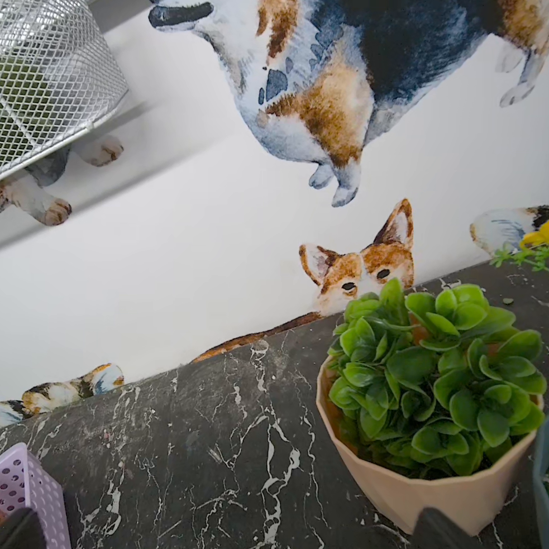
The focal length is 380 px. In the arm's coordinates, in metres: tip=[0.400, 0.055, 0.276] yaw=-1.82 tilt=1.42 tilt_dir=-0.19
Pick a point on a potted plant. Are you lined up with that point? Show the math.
Potted plant: pixel (431, 385)
Where the gripper would land, going straight down: below the image
Offset right in the image ≈ 0.086 m
Offset up in the image ≈ 0.116 m
Image right, in the arm's axes = (cos(yaw), sin(yaw)) = (cos(-1.82), sin(-1.82)) = (-0.247, -0.969)
Image up, in the arm's axes = (-sin(yaw), cos(yaw)) = (0.969, -0.247)
Move = offset right · image right + offset up · image up = 0.086 · (-0.247, -0.969) + 0.116 · (0.969, -0.247) = (0.091, -0.112) m
New position = tip + move = (0.400, 0.055) + (0.091, -0.112) = (0.491, -0.057) m
Length of the move = √(0.091² + (-0.112)²) = 0.144 m
Lined up (within 0.02 m)? 0.144 ≥ 0.02, so no
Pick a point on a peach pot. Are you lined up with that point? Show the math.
Peach pot: pixel (469, 499)
Where the gripper would land, going straight down: below the image
Offset right in the image ≈ 0.086 m
Offset up in the image ≈ 0.073 m
Image right, in the arm's axes = (cos(yaw), sin(yaw)) = (cos(-1.82), sin(-1.82)) = (-0.247, -0.969)
Image up, in the arm's axes = (-sin(yaw), cos(yaw)) = (0.969, -0.247)
Move = offset right · image right + offset up · image up = 0.086 · (-0.247, -0.969) + 0.073 · (0.969, -0.247) = (0.049, -0.101) m
New position = tip + move = (0.400, 0.055) + (0.049, -0.101) = (0.449, -0.046) m
Length of the move = √(0.049² + (-0.101)²) = 0.112 m
Lined up (within 0.02 m)? 0.112 ≥ 0.02, so no
